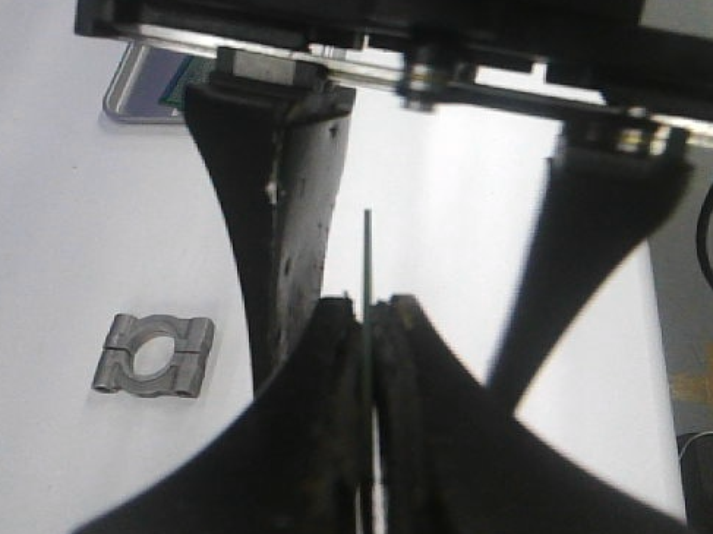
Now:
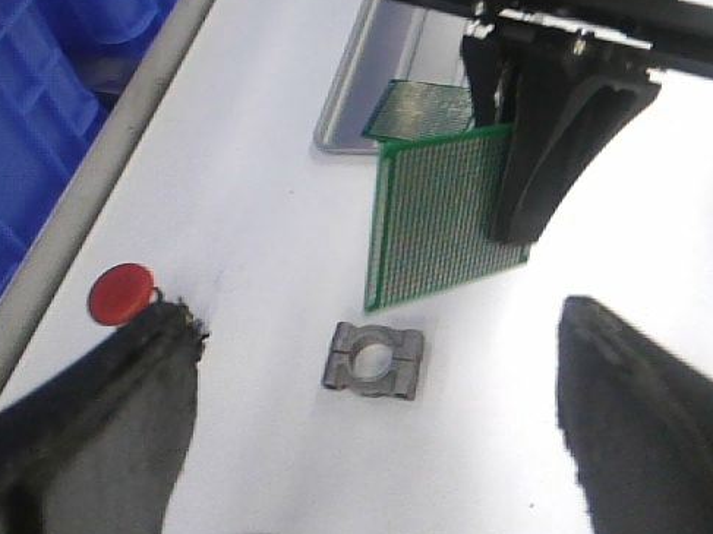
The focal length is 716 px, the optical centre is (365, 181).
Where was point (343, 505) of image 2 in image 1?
hidden
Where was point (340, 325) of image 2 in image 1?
[118, 318]
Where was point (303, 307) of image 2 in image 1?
[78, 300]
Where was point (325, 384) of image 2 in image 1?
[97, 387]
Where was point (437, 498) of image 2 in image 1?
hidden
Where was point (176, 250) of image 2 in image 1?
out of view
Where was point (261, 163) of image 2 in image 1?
[40, 135]
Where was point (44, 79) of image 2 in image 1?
out of view
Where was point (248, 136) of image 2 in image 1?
[27, 105]
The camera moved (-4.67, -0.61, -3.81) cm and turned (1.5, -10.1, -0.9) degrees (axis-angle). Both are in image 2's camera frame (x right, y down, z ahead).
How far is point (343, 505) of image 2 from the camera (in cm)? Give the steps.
Same point in image 1: hidden, so can't triangulate
Estimated depth ~ 36.5 cm
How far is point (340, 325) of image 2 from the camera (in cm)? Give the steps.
Same point in image 1: (118, 318)
Lens distortion: small
Without the rotation = (118, 318) rotated by (-1.5, 10.1, 0.9) degrees = (249, 328)
Disparity in x = 249 - 340 = -91 px
Pixels from centre = 249 - 365 = -116 px
Depth = (focal length * move right - pixels from centre * move ahead) / disparity = (716 * (-4.67) - (-116) * (-3.81)) / (-91) = (-3343.72 - 441.96) / (-91) = -3785.68 / (-91) = 41.6 cm
